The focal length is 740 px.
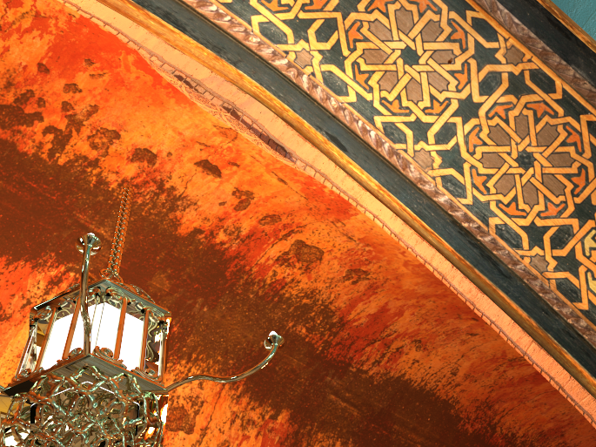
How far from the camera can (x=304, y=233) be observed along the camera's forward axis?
4.46 m

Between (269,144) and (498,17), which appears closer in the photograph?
(498,17)

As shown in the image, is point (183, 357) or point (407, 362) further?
point (407, 362)

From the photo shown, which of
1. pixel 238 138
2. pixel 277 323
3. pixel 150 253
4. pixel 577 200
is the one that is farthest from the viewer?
pixel 277 323

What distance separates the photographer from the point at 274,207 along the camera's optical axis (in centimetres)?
435

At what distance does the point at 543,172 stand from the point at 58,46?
2.35 meters

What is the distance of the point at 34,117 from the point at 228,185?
3.30 ft

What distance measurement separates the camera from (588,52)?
120 inches

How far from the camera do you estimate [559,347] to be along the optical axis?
3114 mm

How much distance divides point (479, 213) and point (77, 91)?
6.94 feet

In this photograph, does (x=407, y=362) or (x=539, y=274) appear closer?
(x=539, y=274)

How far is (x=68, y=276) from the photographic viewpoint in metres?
4.36

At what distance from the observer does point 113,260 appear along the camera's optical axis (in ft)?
11.1

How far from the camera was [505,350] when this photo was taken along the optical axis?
495 centimetres

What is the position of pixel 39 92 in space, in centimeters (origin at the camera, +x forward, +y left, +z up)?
(403, 126, 64)

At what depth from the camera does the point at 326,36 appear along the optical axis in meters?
3.24

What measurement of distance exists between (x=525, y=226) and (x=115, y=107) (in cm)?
217

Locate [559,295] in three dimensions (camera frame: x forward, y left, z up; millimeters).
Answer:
(3131, -1154, -320)

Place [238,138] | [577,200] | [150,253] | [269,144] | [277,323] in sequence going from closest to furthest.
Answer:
[577,200]
[269,144]
[238,138]
[150,253]
[277,323]

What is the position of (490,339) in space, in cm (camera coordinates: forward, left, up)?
(489, -131, -79)

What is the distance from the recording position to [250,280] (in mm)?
4678

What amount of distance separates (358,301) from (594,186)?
2.06m

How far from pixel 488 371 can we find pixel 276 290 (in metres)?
1.69
